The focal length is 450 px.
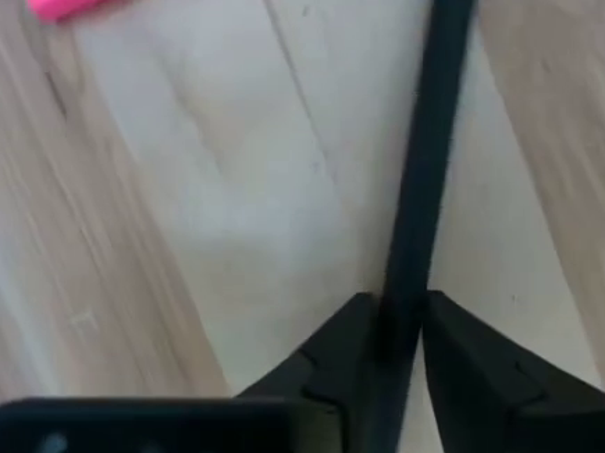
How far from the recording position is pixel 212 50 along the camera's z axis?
0.311 ft

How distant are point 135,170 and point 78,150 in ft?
0.041

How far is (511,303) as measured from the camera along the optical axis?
94 millimetres

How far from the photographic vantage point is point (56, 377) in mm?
111

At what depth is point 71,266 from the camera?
4.17 inches

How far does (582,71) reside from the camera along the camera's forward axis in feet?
0.279

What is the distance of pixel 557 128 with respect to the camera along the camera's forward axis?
0.287 ft

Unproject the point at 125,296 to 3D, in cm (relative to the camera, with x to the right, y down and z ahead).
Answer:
(-3.9, 1.6, 10.5)

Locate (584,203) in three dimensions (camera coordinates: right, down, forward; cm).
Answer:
(6.0, -0.5, 8.9)

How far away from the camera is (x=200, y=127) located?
0.097 metres

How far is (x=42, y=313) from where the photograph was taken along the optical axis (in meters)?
0.109

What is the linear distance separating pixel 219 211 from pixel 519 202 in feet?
0.210

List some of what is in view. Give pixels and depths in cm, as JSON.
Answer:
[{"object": "thin black pen", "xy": [419, 192], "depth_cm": 9.1}]

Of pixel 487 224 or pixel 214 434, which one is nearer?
pixel 214 434

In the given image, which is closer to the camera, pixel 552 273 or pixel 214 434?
pixel 214 434

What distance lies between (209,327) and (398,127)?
0.060 m

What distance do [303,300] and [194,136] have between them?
1.65 inches

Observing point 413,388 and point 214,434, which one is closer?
point 214,434
